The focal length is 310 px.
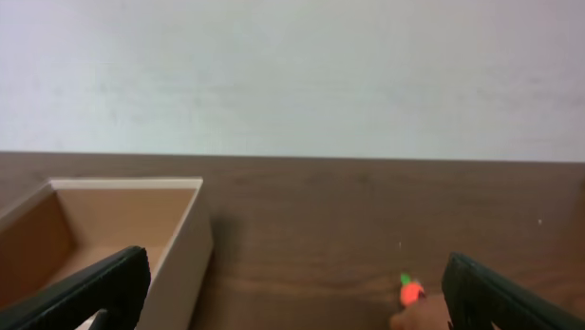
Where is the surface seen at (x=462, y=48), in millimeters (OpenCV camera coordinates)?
(286, -197, 514)

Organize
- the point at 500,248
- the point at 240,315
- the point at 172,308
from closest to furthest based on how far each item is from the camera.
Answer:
1. the point at 172,308
2. the point at 240,315
3. the point at 500,248

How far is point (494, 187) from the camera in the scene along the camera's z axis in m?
0.524

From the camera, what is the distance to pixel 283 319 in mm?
311

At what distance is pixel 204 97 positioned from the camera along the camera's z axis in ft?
1.914

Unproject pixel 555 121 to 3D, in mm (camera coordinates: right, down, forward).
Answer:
(485, -81, 564)

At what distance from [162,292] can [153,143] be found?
472 millimetres

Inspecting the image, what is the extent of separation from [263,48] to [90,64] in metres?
0.329

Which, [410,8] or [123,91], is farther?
[123,91]

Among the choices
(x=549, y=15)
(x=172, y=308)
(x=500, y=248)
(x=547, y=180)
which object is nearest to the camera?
(x=172, y=308)

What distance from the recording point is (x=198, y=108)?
595 millimetres

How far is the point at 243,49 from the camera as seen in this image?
1.760ft

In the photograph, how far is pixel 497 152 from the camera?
1.973 feet

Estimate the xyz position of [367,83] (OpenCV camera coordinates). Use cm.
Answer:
(13.4, -14.6, 55.1)

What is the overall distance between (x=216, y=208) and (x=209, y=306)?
176 millimetres

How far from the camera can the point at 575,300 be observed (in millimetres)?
328

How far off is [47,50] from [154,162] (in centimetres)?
27.6

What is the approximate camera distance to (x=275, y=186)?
0.533 metres

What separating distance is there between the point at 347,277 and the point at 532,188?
1.281 feet

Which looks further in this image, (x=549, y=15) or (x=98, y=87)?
(x=98, y=87)

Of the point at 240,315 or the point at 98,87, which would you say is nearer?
the point at 240,315

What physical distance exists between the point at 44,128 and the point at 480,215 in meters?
0.839

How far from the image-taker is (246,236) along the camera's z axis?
42.1 centimetres
